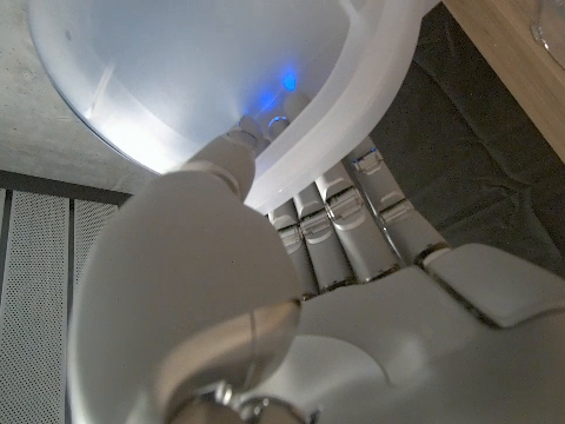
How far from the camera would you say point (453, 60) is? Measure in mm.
564 mm from the camera.

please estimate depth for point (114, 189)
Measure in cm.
Estimated at 147.8 cm.

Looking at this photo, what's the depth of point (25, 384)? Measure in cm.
Depth: 94.1 cm.

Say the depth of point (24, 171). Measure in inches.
About 48.1 in from the camera.

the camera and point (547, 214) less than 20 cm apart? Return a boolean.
false

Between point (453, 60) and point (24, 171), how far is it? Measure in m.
Estimated: 1.625 m.

